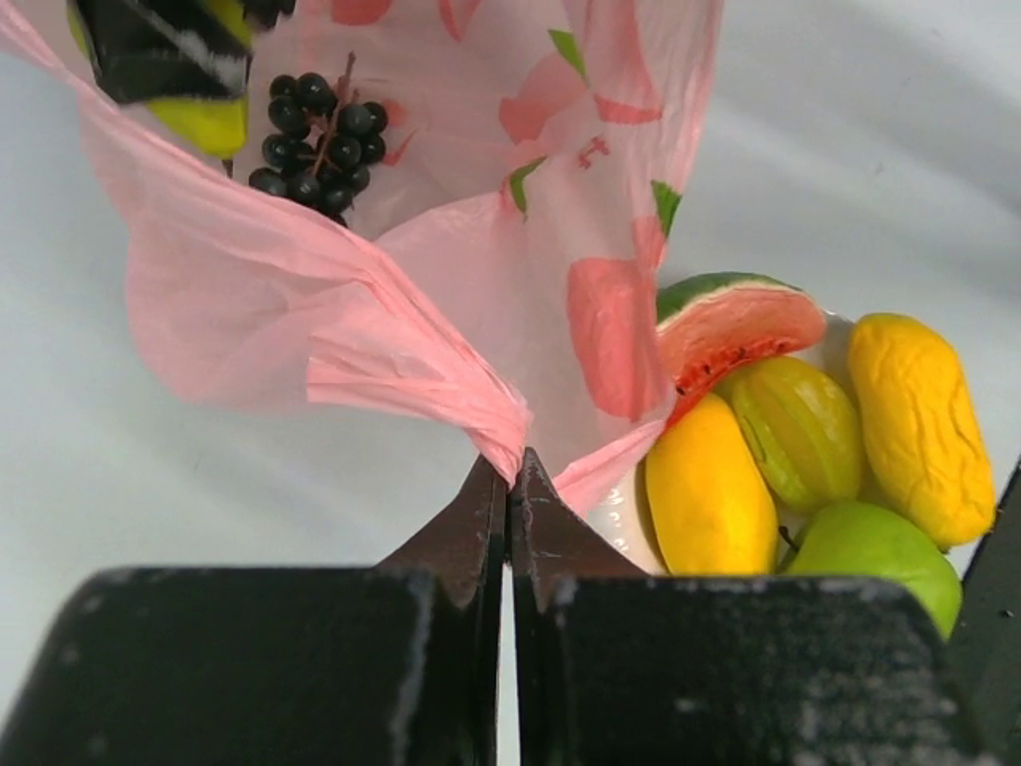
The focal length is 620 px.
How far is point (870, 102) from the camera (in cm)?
39.2
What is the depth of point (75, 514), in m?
0.340
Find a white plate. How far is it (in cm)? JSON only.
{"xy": [622, 519], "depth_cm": 32.9}
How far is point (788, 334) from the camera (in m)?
0.323
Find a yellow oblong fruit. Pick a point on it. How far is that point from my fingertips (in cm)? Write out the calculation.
Where the fingertips would meet: at (510, 455), depth ≈ 14.9 cm
Yellow oblong fruit: at (927, 454), depth ≈ 29.6 cm
Forward = object depth - fingertip depth = 29.6 - 14.9 = 14.7 cm
Right of the fingertips ≈ 20.1 cm
Down from the fingertips ≈ 1.7 cm
Total distance = √(forward² + right² + down²) = √(14.7² + 20.1² + 1.7²) = 25.0 cm
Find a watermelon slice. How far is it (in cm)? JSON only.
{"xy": [725, 319], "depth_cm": 30.0}
